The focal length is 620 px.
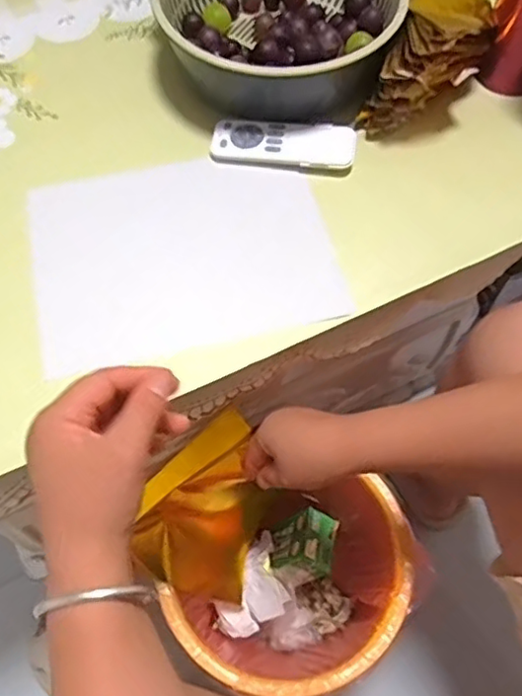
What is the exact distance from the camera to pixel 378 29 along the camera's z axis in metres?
0.590

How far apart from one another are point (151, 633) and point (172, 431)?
120 millimetres

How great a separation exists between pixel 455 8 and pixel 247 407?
43.8 cm

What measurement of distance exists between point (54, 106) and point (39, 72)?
0.173 ft

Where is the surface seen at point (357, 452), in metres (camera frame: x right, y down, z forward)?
(0.072, 0.078, 0.460)

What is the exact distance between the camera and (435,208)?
1.801 ft

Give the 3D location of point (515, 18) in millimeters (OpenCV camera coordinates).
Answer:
(223, -289, 547)

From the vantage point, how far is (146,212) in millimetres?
537

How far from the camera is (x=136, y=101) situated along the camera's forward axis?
0.596 meters

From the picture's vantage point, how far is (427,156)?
1.865 feet

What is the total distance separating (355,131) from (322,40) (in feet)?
0.347

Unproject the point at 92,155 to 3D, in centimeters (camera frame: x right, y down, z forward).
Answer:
(-15.7, -17.9, 57.1)

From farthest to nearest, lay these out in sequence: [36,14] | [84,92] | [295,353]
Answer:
[36,14] → [84,92] → [295,353]

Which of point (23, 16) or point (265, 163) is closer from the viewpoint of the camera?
point (265, 163)

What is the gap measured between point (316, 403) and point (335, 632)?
26.0cm

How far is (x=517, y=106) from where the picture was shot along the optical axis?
0.585 m

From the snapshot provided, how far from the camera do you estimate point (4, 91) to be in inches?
23.60

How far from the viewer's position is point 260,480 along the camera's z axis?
21.16 inches

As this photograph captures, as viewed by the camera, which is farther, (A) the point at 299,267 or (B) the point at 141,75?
(B) the point at 141,75

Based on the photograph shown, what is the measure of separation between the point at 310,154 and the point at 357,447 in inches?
10.30

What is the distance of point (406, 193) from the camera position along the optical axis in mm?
557

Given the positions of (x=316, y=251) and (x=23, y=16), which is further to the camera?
(x=23, y=16)

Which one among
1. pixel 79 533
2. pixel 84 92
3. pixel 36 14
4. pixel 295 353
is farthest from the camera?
pixel 36 14
